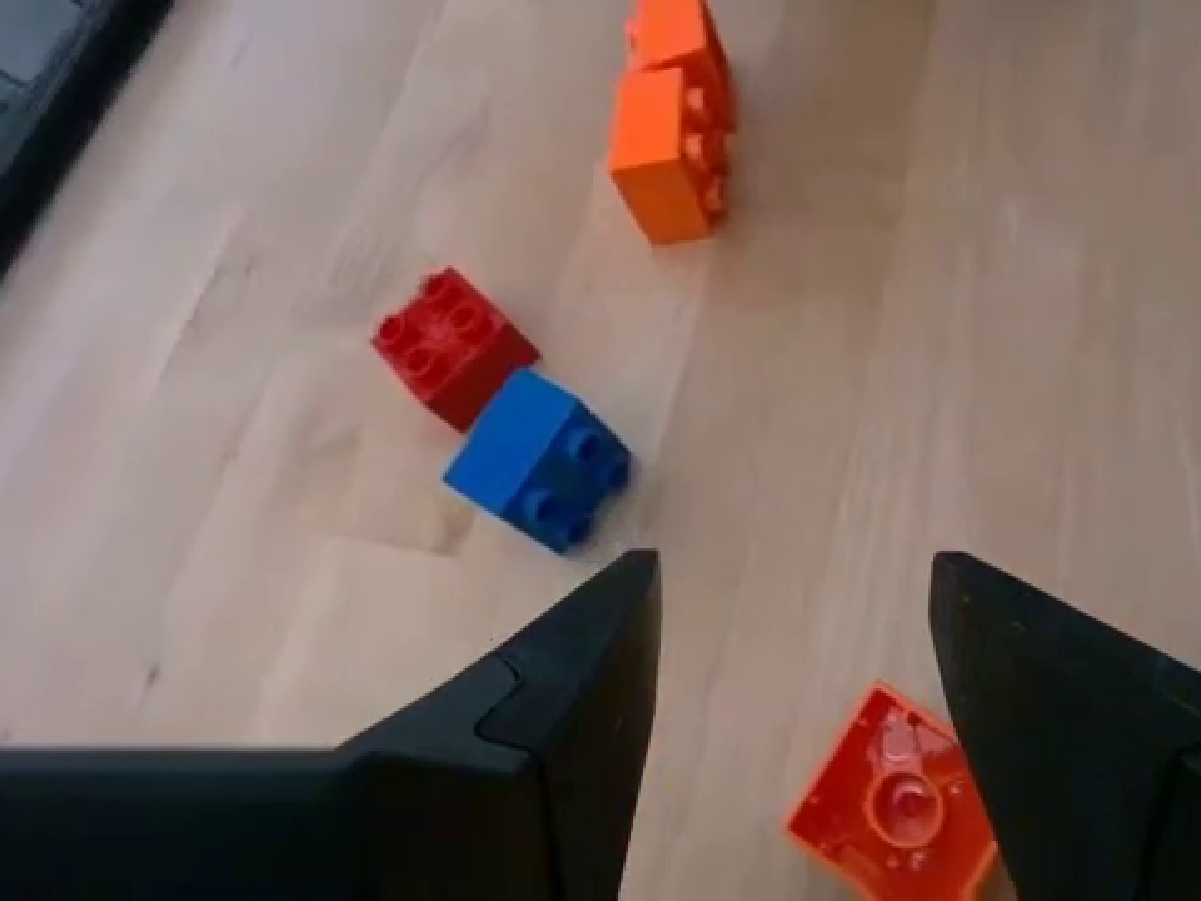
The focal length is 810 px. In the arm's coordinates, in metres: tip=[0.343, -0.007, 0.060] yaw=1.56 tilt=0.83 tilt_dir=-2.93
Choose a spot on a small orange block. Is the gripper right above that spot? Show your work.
Small orange block: at (889, 822)
Where the gripper would land: (848, 690)
Offset right in the picture ~ 0.007 m
Offset up in the picture ~ -0.026 m
Picture right, in the arm's axes = (cos(yaw), sin(yaw)) = (cos(1.56), sin(1.56)) = (0.011, 1.000)
Picture up, in the arm's axes = (-sin(yaw), cos(yaw)) = (-1.000, 0.011)
Move = offset right * picture right + offset up * picture up = 0.007 * (0.011, 1.000) + (-0.026) * (-1.000, 0.011) = (0.026, 0.007) m
Goal = tip + move = (0.343, -0.007) + (0.026, 0.007) = (0.369, 0.000) m
Length of the move = sqrt(0.026**2 + 0.007**2) = 0.027 m
Lined up (within 0.02 m)? 0.027 >= 0.02, so no
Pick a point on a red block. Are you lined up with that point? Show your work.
Red block: at (449, 341)
Where the gripper would land: (848, 690)
Offset right in the picture ~ -0.097 m
Offset up in the picture ~ 0.092 m
Picture right, in the arm's axes = (cos(yaw), sin(yaw)) = (cos(1.56), sin(1.56)) = (0.011, 1.000)
Picture up, in the arm's axes = (-sin(yaw), cos(yaw)) = (-1.000, 0.011)
Move = offset right * picture right + offset up * picture up = -0.097 * (0.011, 1.000) + 0.092 * (-1.000, 0.011) = (-0.093, -0.096) m
Goal = tip + move = (0.343, -0.007) + (-0.093, -0.096) = (0.250, -0.103) m
Length of the move = sqrt((-0.093)**2 + (-0.096)**2) = 0.134 m
Lined up (within 0.02 m)? 0.134 >= 0.02, so no
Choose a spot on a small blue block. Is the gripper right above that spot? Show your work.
Small blue block: at (539, 466)
Where the gripper would land: (848, 690)
Offset right in the picture ~ -0.061 m
Offset up in the picture ~ 0.045 m
Picture right, in the arm's axes = (cos(yaw), sin(yaw)) = (cos(1.56), sin(1.56)) = (0.011, 1.000)
Picture up, in the arm's axes = (-sin(yaw), cos(yaw)) = (-1.000, 0.011)
Move = offset right * picture right + offset up * picture up = -0.061 * (0.011, 1.000) + 0.045 * (-1.000, 0.011) = (-0.046, -0.061) m
Goal = tip + move = (0.343, -0.007) + (-0.046, -0.061) = (0.297, -0.068) m
Length of the move = sqrt((-0.046)**2 + (-0.061)**2) = 0.076 m
Lined up (within 0.02 m)? 0.076 >= 0.02, so no
